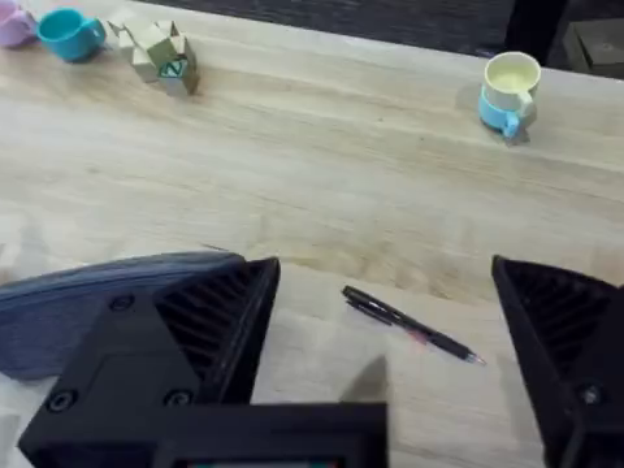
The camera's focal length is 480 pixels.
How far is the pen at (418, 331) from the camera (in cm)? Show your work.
Actual size: about 13.8 cm
Opposite edges: (342, 291), (478, 363)
Size in the image = sqrt((478 - 342)^2 + (363 - 291)^2) = 154 px
Distance from the camera = focal length * actual size / size in the image = 480 * 13.8 / 154 = 43.0 cm
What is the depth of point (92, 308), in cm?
37.4
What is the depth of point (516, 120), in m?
0.487
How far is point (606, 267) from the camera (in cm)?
46.1
